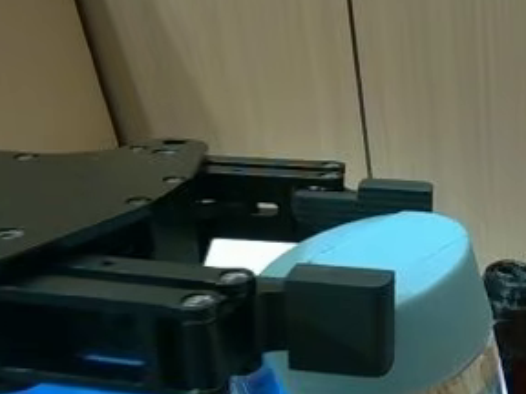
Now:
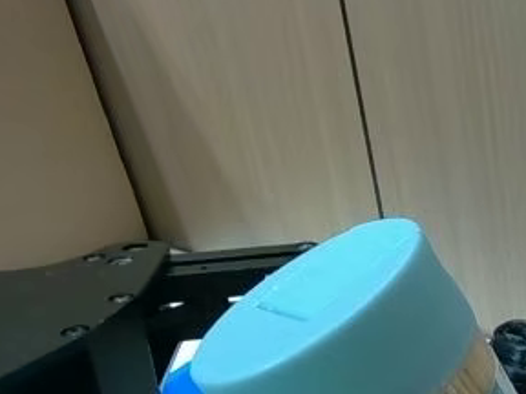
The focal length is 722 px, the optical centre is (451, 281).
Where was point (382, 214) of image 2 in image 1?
[371, 164]
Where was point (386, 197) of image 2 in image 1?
[374, 148]
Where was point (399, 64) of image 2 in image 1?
[396, 11]
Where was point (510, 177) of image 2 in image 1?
[500, 131]
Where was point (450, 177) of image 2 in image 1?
[440, 128]
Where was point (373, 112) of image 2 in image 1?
[367, 58]
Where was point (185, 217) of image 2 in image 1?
hidden
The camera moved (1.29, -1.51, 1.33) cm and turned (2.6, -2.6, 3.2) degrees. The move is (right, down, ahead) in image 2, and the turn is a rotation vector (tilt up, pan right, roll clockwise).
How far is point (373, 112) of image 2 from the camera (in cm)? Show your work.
Same point in image 1: (367, 58)
Lens distortion: small
With the camera's turn undone = (367, 58) rotated by (-2.6, 2.6, -3.2) degrees = (390, 98)
Shift in x = 390 − 373 = 17 px
Pixels from centre = 390 − 451 = -61 px
Depth = (focal length × move right − pixels from centre × move ahead) ÷ shift = (722 × 1.29 − (-61) × 1.33) ÷ 17 = (931.38 − (-81.13)) ÷ 17 = 1012.51 ÷ 17 = 59.6 cm
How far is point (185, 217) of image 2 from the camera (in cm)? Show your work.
Same point in image 1: hidden, so can't triangulate
Depth ≈ 84.4 cm
